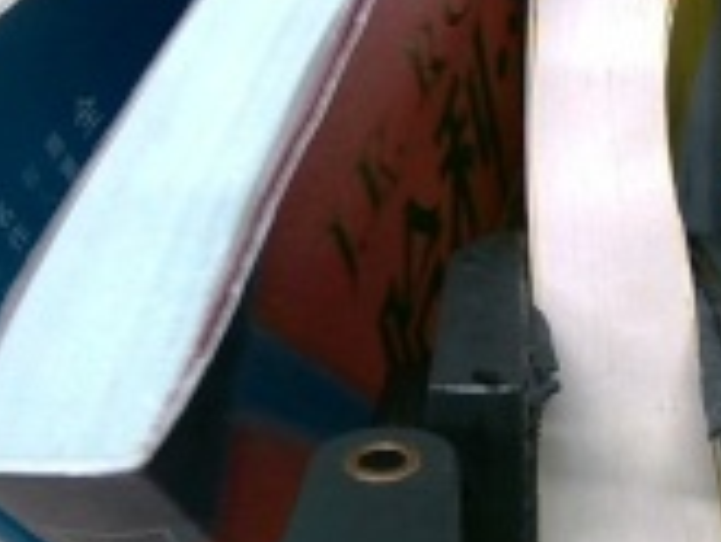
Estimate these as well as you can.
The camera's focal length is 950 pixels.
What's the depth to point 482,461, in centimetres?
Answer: 7.0 cm
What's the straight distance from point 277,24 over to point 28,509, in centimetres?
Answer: 4.8 cm
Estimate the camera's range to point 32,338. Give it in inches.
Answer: 2.9 in
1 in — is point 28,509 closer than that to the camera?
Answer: no
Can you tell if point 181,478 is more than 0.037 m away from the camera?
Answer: yes
